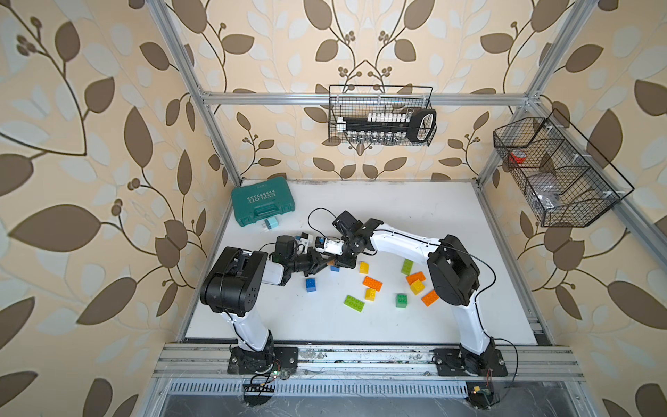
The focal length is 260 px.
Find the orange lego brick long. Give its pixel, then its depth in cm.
(369, 281), 90.7 cm
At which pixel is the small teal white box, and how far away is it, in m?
(272, 222), 1.054 m
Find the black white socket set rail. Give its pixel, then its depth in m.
(418, 125), 0.848 m
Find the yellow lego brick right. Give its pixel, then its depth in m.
(418, 287), 0.864 m
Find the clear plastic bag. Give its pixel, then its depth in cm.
(545, 186), 73.7 cm
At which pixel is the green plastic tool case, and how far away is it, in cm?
(256, 202), 108.7 cm
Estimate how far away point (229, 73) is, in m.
0.887
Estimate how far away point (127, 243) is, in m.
0.646
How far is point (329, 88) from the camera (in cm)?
87.9
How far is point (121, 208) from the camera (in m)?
0.628
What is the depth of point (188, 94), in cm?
90.1
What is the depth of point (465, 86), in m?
0.912
